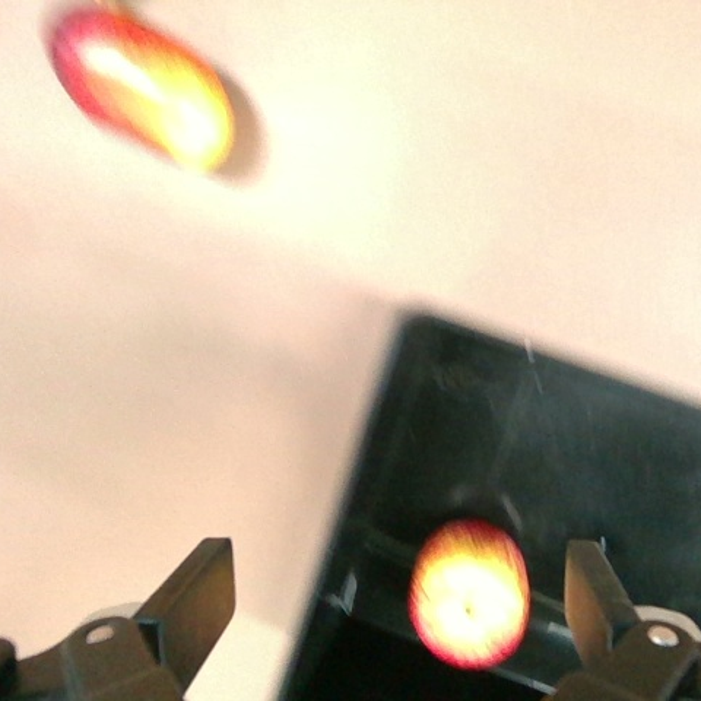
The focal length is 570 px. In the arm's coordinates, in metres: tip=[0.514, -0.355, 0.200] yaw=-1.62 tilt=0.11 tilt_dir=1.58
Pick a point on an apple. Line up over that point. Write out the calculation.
Apple: at (468, 598)
Spot straight below the gripper: (455, 422)
Gap right in the image ≈ 0.011 m
Gap up in the image ≈ -0.085 m
Image right, in the arm's axes = (cos(yaw), sin(yaw)) = (cos(-1.62), sin(-1.62)) = (-0.049, -0.999)
Image up, in the arm's axes = (-sin(yaw), cos(yaw)) = (0.999, -0.049)
Move = gap right × image right + gap up × image up = 0.011 × (-0.049, -0.999) + (-0.085) × (0.999, -0.049) = (-0.085, -0.007) m
Goal = tip + move = (0.514, -0.355) + (-0.085, -0.007) = (0.429, -0.362) m
Distance to move = √((-0.085)² + (-0.007)²) = 0.085 m
Lined up already (within 0.02 m)? 0.085 ≥ 0.02, so no
